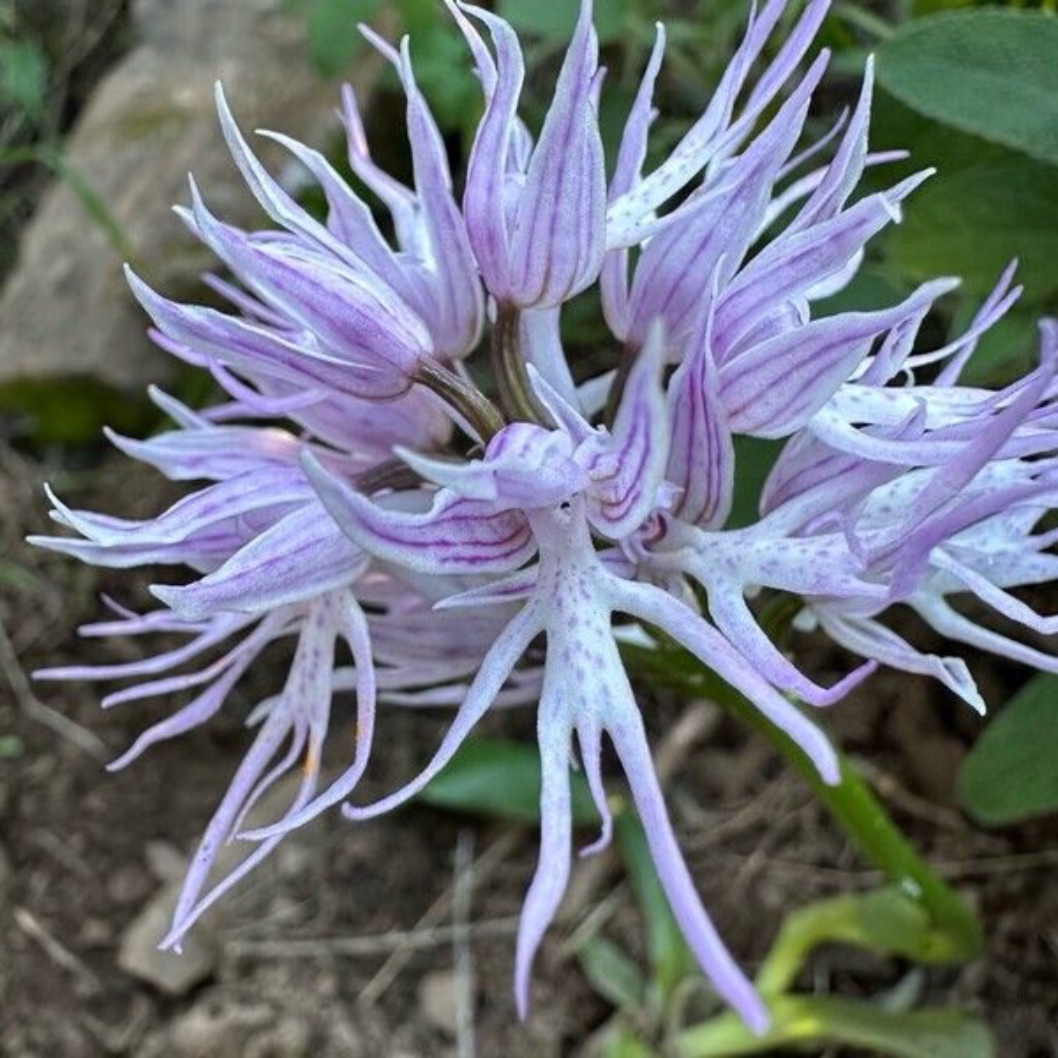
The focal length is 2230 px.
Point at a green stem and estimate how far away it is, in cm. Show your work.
Pixel: (841, 804)
Endpoints: (665, 646), (979, 942)
Apparent size = sqrt((979 - 665)^2 + (942 - 646)^2) = 432 px
Real size: about 1.9 cm
Depth = focal length * real size / apparent size = 2230 * 1.9 / 432 = 9.8 cm
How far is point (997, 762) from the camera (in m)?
0.10
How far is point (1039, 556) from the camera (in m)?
0.09
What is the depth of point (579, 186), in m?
0.08
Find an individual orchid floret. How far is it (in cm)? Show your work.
Pixel: (570, 623)
Endpoints: (506, 427), (755, 1025)
Apparent size = sqrt((755 - 506)^2 + (1025 - 427)^2) = 648 px
Real size: about 2.3 cm
Depth = focal length * real size / apparent size = 2230 * 2.3 / 648 = 7.9 cm
